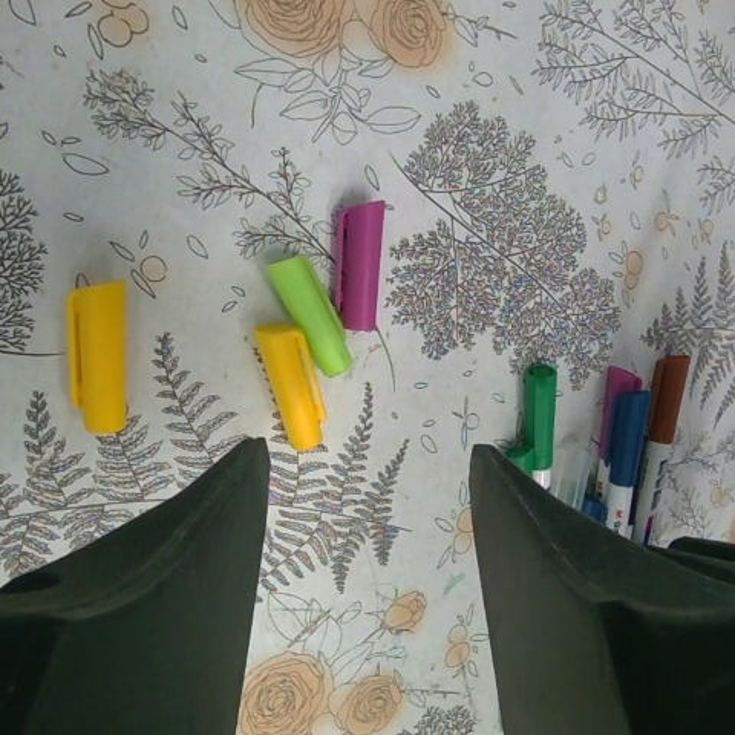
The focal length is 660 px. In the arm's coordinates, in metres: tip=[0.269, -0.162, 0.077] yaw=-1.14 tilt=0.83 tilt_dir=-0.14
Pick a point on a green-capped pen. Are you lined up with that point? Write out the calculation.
Green-capped pen: pixel (291, 274)
Where the gripper would land if lowered vertically: (260, 394)
Gap right in the image ≈ 0.007 m
Gap up in the image ≈ 0.037 m
Image right, in the arm's axes = (cos(yaw), sin(yaw)) = (cos(-1.14), sin(-1.14)) = (0.418, -0.909)
Image up, in the arm's axes = (-sin(yaw), cos(yaw)) = (0.909, 0.418)
Move = gap right · image right + gap up · image up = 0.007 · (0.418, -0.909) + 0.037 · (0.909, 0.418) = (0.037, 0.009) m
Goal = tip + move = (0.269, -0.162) + (0.037, 0.009) = (0.306, -0.153) m
Distance to move = √(0.037² + 0.009²) = 0.038 m
Lined up (within 0.02 m)? 0.038 ≥ 0.02, so no
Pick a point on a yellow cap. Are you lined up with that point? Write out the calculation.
Yellow cap: pixel (97, 302)
Where the gripper would land if lowered vertically: (260, 394)
Gap right in the image ≈ -0.047 m
Gap up in the image ≈ 0.032 m
Image right, in the arm's axes = (cos(yaw), sin(yaw)) = (cos(-1.14), sin(-1.14)) = (0.418, -0.909)
Image up, in the arm's axes = (-sin(yaw), cos(yaw)) = (0.909, 0.418)
Move = gap right · image right + gap up · image up = -0.047 · (0.418, -0.909) + 0.032 · (0.909, 0.418) = (0.009, 0.056) m
Goal = tip + move = (0.269, -0.162) + (0.009, 0.056) = (0.278, -0.106) m
Distance to move = √(0.009² + 0.056²) = 0.057 m
Lined up (within 0.02 m)? 0.057 ≥ 0.02, so no
